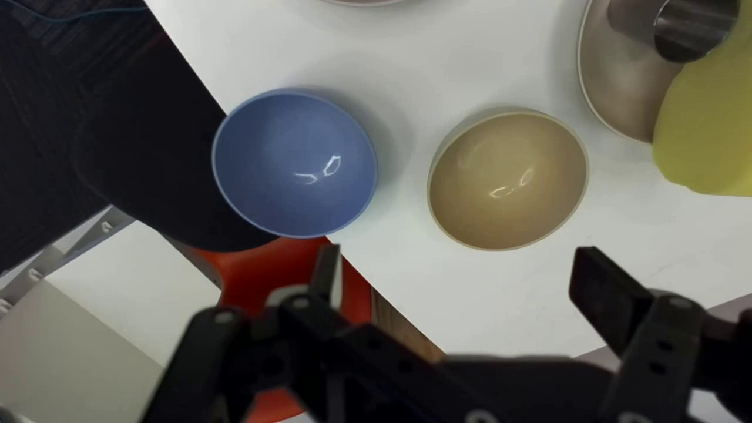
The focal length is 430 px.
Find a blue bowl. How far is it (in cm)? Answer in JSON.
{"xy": [294, 164], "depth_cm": 45.9}
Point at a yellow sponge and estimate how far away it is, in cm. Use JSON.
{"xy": [711, 135], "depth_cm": 32.9}
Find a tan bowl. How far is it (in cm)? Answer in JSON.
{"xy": [507, 182], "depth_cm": 46.3}
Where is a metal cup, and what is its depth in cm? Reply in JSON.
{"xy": [695, 29], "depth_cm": 31.8}
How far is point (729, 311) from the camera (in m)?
0.594
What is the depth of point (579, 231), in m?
0.521
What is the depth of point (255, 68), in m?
0.420
